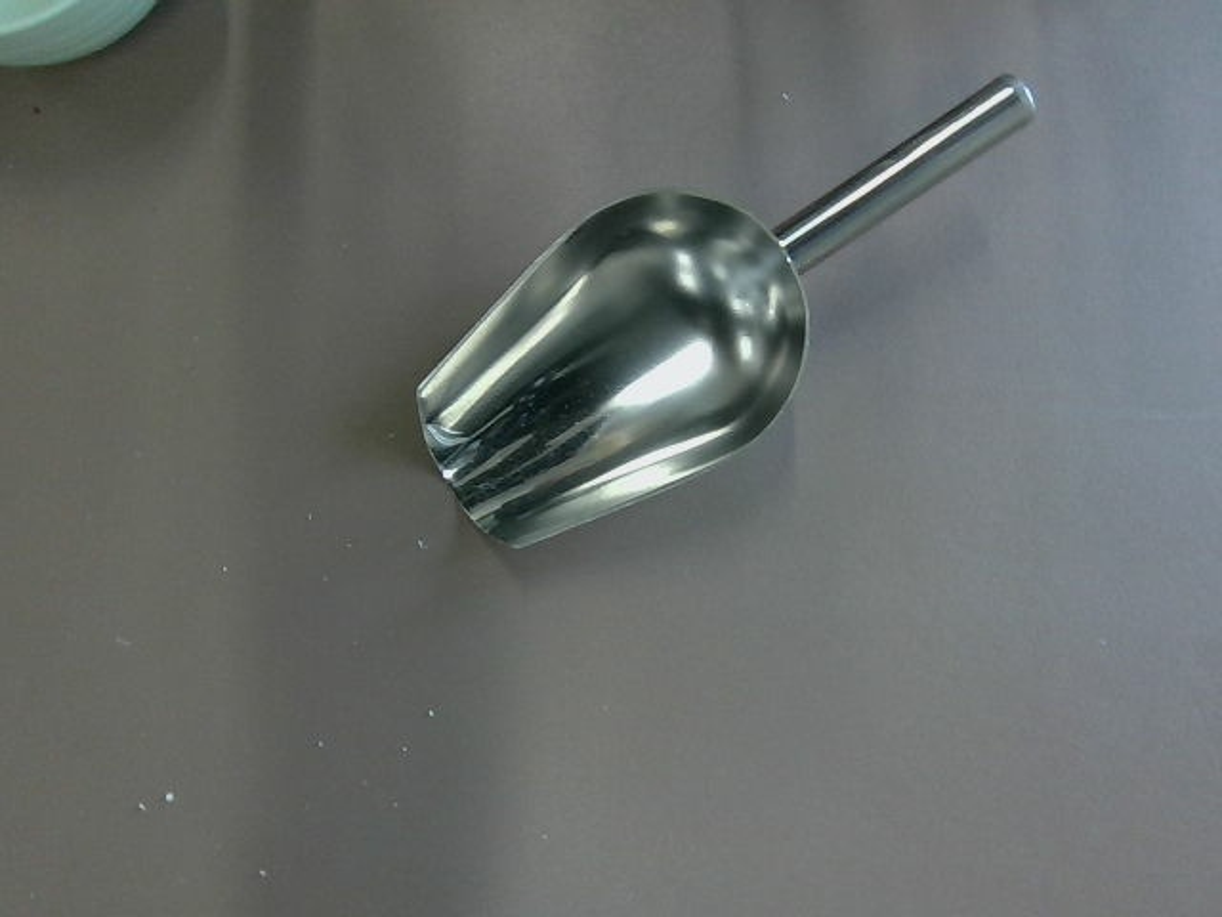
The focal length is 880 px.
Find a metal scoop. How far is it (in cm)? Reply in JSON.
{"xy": [621, 365], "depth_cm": 31.7}
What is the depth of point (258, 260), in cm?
34.8
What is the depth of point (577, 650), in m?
0.334
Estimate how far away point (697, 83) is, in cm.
35.1
